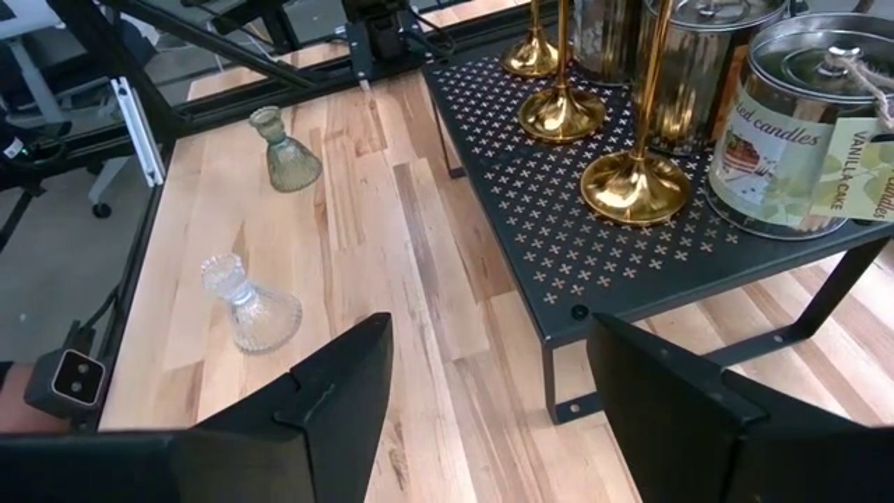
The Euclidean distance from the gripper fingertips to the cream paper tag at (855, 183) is 20.0 cm.
